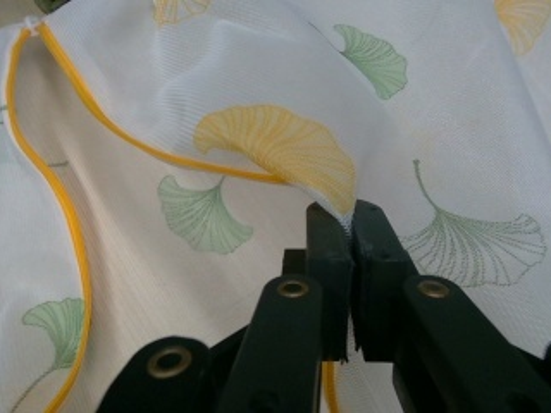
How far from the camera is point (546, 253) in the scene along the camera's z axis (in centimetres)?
16.7

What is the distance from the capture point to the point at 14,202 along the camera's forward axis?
0.199 metres

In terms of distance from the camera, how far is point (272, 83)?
0.166 m

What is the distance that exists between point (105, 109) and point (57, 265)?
8.0cm

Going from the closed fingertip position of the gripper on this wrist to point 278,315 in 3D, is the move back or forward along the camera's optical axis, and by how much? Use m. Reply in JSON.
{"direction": "back", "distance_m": 0.047}

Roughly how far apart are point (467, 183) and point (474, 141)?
0.026 meters

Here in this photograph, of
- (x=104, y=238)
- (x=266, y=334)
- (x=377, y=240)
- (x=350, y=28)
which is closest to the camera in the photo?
(x=266, y=334)

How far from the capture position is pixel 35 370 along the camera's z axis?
17.1 centimetres

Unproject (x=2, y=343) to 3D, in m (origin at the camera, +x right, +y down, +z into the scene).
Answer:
(-0.120, 0.061, 0.176)

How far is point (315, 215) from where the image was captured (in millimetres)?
103

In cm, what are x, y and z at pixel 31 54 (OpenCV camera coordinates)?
(-14.0, -8.8, 22.8)

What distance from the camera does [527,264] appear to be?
165 millimetres

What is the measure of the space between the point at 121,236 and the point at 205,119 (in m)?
0.073

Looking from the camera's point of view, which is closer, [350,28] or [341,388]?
[341,388]

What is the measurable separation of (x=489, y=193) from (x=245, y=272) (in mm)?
129

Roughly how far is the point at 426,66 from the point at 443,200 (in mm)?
87

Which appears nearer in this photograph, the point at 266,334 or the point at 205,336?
the point at 266,334

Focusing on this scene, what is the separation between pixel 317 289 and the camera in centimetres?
7.1

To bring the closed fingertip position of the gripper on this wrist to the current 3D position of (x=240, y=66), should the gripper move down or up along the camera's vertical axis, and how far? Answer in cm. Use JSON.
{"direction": "up", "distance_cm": 7.0}

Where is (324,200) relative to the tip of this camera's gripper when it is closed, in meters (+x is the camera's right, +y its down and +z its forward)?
(-0.004, -0.008, 0.000)

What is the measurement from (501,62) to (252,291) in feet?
0.639

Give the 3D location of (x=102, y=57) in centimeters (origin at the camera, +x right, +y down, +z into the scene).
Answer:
(-9.0, -7.8, 20.3)

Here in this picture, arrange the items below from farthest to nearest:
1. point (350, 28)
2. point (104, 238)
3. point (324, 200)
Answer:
point (350, 28), point (104, 238), point (324, 200)

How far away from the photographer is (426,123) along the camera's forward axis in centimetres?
20.2

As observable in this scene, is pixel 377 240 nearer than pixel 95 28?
Yes

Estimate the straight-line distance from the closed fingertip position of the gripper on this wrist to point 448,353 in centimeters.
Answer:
6.0

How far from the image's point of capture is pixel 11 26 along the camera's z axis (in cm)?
23.0
